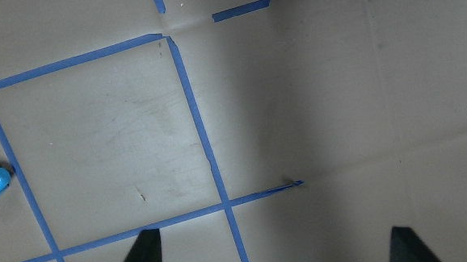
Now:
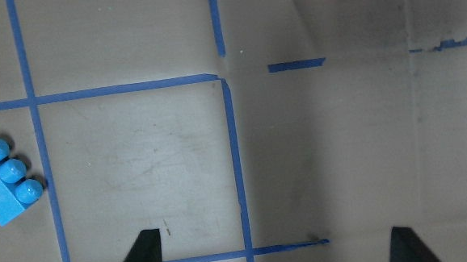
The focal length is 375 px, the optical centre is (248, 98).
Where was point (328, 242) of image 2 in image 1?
[303, 183]
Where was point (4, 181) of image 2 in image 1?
out of view
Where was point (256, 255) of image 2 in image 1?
[234, 207]
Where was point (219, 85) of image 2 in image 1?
[165, 44]
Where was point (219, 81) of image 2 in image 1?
[164, 39]
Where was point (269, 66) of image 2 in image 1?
[213, 15]
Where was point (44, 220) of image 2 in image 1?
[20, 204]
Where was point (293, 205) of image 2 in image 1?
[263, 154]
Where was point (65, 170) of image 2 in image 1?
[28, 153]
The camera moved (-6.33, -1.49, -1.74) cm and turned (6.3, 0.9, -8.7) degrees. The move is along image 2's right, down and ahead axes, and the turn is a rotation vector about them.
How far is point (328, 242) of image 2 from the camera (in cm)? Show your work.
In image 1: (303, 183)
Lens distortion: small
Corrected for the turn = (303, 183) rotated by (-6.3, -0.9, 8.7) degrees = (282, 235)
Shift in x = 282 - 328 = -46 px
Pixels from centre = 282 - 248 = 34 px
Depth = (focal length * move right - pixels from centre * move ahead) / shift = (375 * (-6.33) - 34 * (-1.74)) / (-46) = (-2373.75 - (-59.16)) / (-46) = -2314.59 / (-46) = 50.3 cm
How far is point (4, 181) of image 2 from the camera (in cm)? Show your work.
In image 1: out of view, so can't triangulate
Estimated depth ~ 45.6 cm
